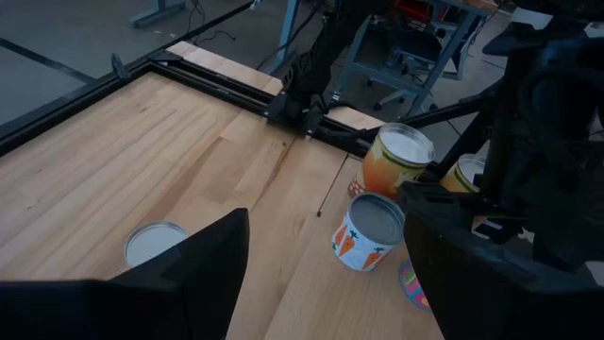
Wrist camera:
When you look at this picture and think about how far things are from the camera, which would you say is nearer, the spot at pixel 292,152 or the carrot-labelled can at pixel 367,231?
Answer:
the carrot-labelled can at pixel 367,231
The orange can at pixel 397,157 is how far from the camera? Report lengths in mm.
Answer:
331 millimeters
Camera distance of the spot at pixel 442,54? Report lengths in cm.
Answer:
223.0 centimeters
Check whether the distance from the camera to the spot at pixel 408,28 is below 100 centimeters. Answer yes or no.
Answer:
no
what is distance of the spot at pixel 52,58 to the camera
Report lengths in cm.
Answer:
215.6 centimeters
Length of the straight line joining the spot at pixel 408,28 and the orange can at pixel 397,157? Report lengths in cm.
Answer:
272.5 centimeters
